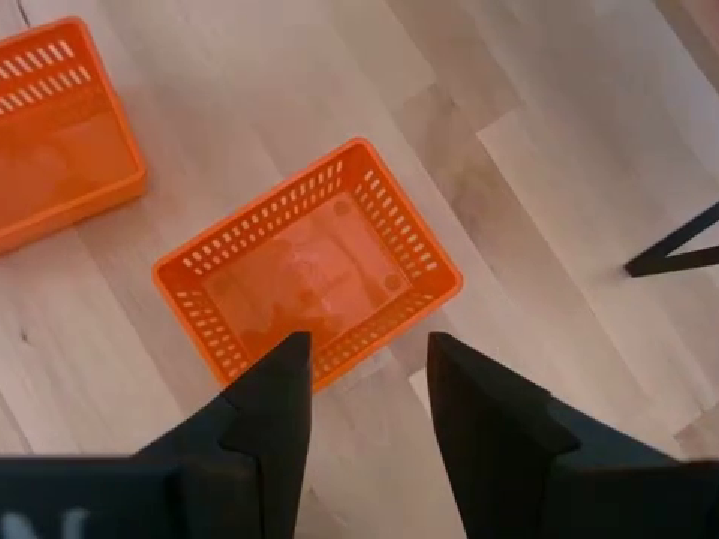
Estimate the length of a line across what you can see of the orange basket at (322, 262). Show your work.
Real size ≈ 15.1 cm
Opposite edges: (201, 350), (414, 210)
Apparent size = √((414 - 201)² + (350 - 210)²) = 255 px
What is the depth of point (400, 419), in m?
0.338
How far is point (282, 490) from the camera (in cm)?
6.7
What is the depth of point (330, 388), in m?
0.338
